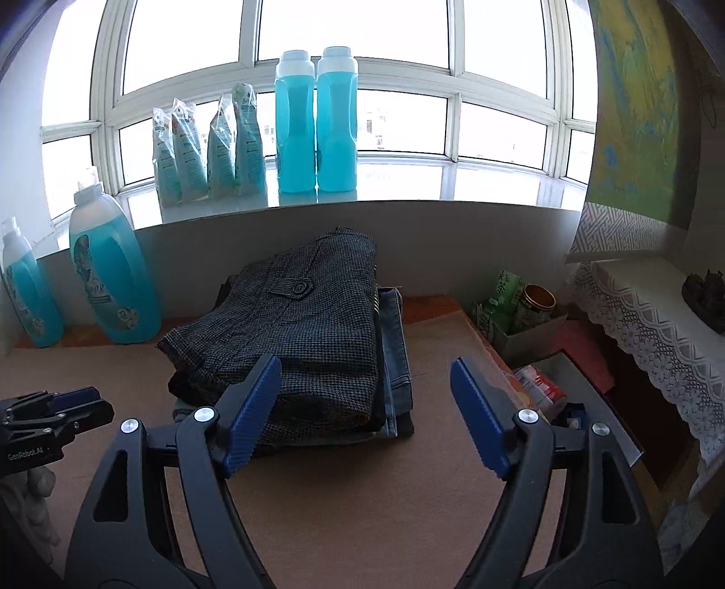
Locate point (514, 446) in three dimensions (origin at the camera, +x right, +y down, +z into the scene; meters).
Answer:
(0.044, 0.047, 0.063)

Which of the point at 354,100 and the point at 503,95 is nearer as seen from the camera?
the point at 354,100

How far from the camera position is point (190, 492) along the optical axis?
0.04 m

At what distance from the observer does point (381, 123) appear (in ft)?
3.47

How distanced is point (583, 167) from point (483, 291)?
1.30 metres

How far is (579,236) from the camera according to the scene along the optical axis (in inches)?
19.61

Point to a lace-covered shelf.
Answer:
[657, 326]

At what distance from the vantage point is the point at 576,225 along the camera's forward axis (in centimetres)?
53.1

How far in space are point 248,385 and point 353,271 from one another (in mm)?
227

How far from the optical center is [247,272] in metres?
0.37

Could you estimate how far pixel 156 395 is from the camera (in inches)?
11.74

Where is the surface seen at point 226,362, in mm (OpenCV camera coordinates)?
(-126, 70, 230)

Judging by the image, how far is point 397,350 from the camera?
0.31 m

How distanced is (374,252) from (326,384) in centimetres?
19.1

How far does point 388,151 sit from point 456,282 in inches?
32.68

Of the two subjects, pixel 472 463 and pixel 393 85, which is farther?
pixel 393 85

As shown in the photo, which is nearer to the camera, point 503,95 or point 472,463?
point 472,463

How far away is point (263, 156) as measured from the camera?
489mm
